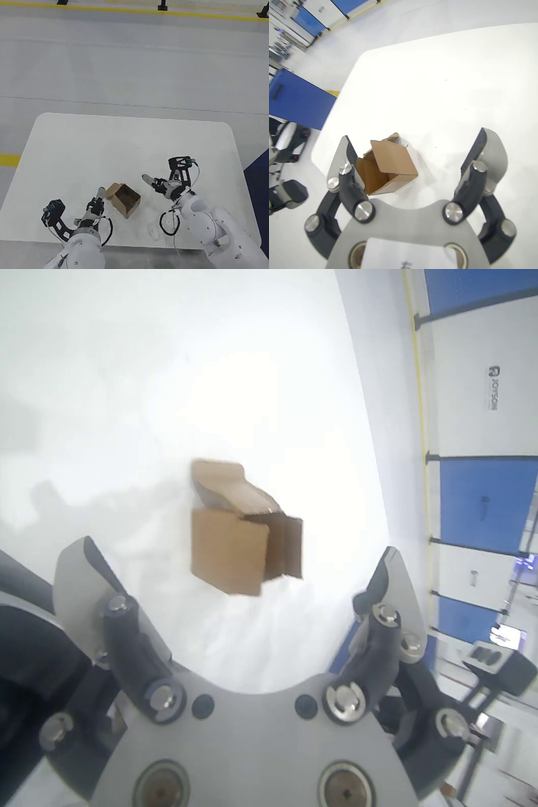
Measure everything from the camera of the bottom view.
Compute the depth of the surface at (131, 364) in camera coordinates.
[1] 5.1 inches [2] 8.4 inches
2
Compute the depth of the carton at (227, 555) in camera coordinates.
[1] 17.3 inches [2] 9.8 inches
2
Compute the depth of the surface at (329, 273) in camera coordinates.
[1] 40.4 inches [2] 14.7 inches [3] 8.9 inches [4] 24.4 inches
2
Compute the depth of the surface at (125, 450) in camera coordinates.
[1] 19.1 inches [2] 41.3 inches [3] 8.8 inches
3
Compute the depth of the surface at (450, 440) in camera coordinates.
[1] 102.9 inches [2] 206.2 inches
1
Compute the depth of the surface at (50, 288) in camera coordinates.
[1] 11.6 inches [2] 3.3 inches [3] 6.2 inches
3
